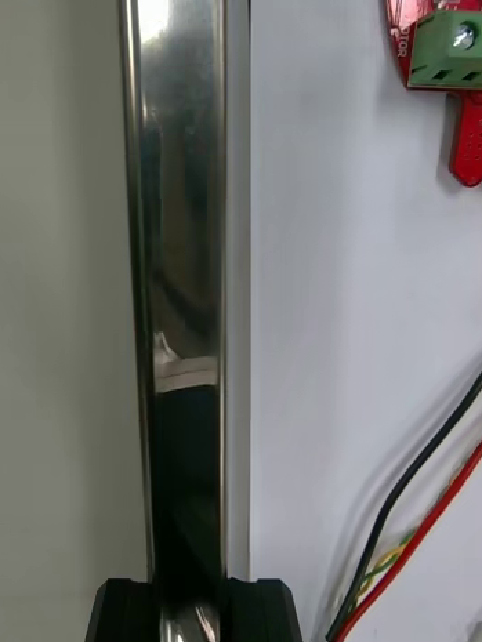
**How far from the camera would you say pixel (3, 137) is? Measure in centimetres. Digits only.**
11

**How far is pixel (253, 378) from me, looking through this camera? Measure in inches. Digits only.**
5

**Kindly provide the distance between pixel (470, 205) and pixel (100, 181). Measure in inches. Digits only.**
3

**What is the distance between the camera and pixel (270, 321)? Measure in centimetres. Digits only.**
13

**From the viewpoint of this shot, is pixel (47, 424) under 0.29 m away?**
yes

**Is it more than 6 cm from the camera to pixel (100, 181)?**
yes

